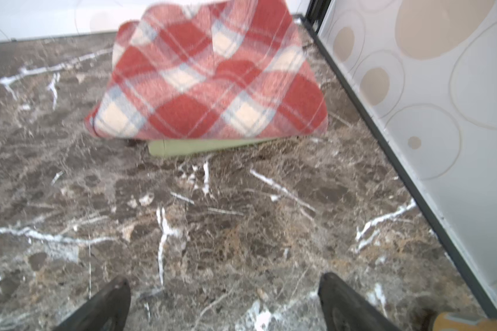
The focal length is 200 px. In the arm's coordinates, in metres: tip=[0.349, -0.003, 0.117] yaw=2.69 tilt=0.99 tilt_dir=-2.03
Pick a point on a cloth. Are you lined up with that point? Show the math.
Cloth: pixel (212, 74)
Spot straight below the gripper: (222, 289)
Gap right in the image ≈ -0.010 m
Gap up in the image ≈ 0.207 m
Image right, in the arm's axes = (cos(yaw), sin(yaw)) = (cos(2.69), sin(2.69)) = (-0.900, 0.436)
Image up, in the arm's axes = (-sin(yaw), cos(yaw)) = (-0.436, -0.900)
Move = gap right × image right + gap up × image up = -0.010 × (-0.900, 0.436) + 0.207 × (-0.436, -0.900) = (-0.081, -0.191) m
New position = tip + move = (0.349, -0.003) + (-0.081, -0.191) = (0.268, -0.194) m
Distance to move = √((-0.081)² + (-0.191)²) = 0.207 m
Lined up (within 0.02 m)? 0.207 ≥ 0.02, so no
